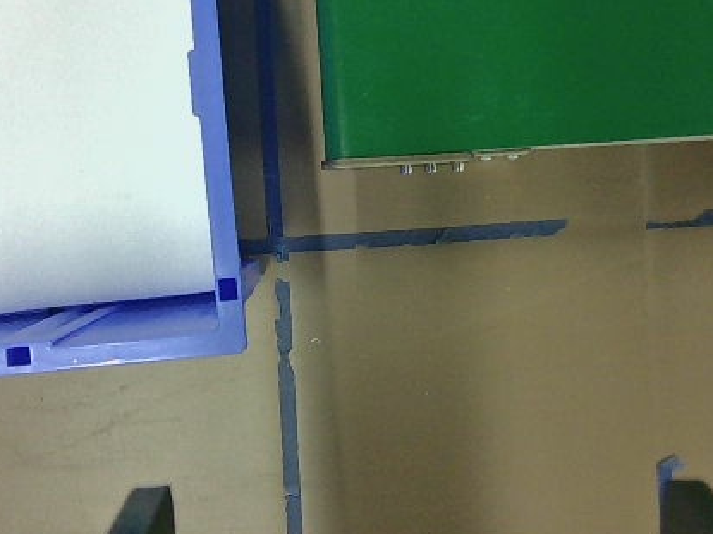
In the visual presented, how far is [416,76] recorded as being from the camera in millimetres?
421

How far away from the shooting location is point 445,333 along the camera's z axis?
0.503 m

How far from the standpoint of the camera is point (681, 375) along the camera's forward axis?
1.679ft

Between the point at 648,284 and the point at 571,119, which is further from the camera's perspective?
the point at 648,284

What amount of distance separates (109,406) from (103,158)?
155 mm

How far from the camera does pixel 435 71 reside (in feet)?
1.382

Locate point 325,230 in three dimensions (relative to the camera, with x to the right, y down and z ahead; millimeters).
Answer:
(-19, -23, 495)

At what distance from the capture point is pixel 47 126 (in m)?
0.446

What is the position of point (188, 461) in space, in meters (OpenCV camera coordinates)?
(-0.104, 0.120, 0.500)

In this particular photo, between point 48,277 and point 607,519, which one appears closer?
point 48,277

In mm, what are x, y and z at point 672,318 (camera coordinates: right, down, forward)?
(201, 32, 509)

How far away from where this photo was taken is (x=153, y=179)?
45.1 centimetres

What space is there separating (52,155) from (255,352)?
168mm

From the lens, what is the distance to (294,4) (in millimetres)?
484

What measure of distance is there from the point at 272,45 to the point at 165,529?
39.3 centimetres

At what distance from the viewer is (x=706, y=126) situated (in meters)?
0.430

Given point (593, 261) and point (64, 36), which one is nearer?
point (64, 36)

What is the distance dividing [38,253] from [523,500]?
33.0cm

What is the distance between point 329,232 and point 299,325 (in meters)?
0.061

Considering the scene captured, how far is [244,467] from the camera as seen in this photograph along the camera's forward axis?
50.2 cm

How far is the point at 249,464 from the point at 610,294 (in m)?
0.250
